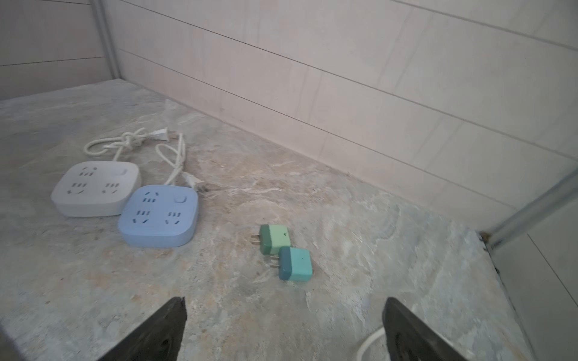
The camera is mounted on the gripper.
Question: Fingertips to the loose teal plug @ (295,264): how far? Tell me briefly.
Answer: My estimate: 8.2 in.

Question: Sideways, where's the loose green plug @ (275,239) compared to the fingertips? Tell me briefly.
Answer: Should be 0.1 in left.

Question: Tell me how much farther the gripper must advance to line up with the loose green plug @ (275,239). Tell me briefly.
Answer: It's 7.6 in.

